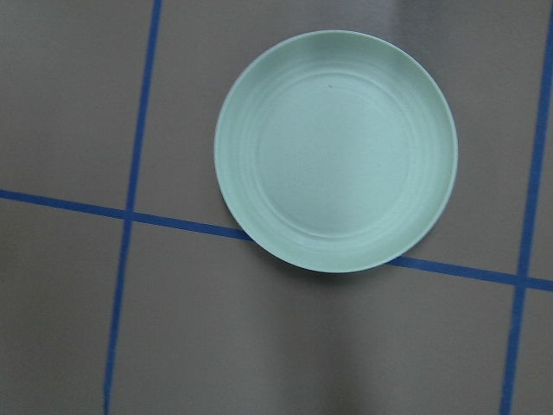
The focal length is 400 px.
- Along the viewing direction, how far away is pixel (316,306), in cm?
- The camera is 42.1 centimeters from pixel (316,306).
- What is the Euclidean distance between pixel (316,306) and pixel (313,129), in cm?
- ~18.5 centimeters
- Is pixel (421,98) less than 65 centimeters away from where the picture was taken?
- yes
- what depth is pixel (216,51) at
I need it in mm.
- Maybe 448 millimeters.
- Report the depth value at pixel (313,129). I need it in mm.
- Its depth is about 408 millimeters.
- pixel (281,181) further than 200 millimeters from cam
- yes
